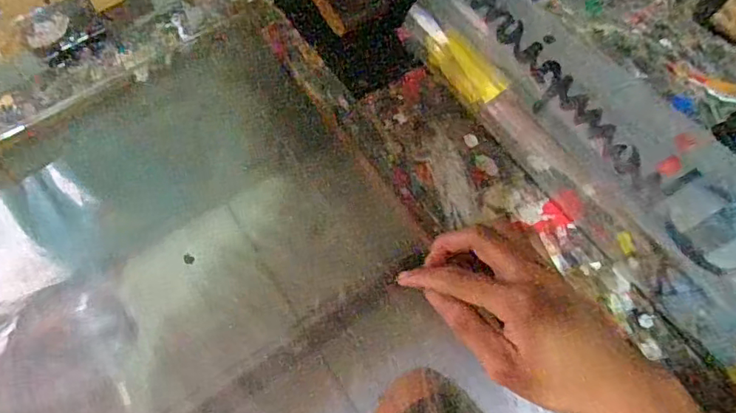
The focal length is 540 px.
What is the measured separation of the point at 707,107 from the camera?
1.557ft

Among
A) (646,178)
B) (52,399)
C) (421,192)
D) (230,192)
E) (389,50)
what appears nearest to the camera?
(646,178)

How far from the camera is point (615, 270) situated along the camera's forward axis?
410mm

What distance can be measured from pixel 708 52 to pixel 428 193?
286 millimetres

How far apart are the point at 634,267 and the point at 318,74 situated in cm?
29.0

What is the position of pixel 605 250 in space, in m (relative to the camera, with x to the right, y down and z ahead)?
(0.173, 0.032, 0.414)

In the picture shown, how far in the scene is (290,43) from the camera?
473mm

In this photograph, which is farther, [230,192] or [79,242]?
[230,192]

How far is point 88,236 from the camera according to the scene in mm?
409

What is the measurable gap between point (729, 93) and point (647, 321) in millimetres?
221

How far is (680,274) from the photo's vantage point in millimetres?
397

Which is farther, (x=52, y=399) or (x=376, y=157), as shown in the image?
(x=52, y=399)

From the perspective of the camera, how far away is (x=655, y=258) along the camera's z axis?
0.41 meters

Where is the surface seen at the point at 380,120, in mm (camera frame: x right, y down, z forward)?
(9, -71, 443)

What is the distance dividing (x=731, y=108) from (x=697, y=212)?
0.17 metres

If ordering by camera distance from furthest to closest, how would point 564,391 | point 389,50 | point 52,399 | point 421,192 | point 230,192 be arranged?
point 230,192
point 52,399
point 389,50
point 421,192
point 564,391

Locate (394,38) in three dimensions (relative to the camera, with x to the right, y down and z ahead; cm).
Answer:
(2.2, -14.6, 46.7)

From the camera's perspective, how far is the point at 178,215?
1014 mm

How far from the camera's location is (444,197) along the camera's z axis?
42.3cm

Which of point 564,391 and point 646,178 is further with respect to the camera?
point 646,178

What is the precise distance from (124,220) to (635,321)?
2.841ft

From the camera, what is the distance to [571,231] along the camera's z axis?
0.42m

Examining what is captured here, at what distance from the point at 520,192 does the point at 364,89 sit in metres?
0.15
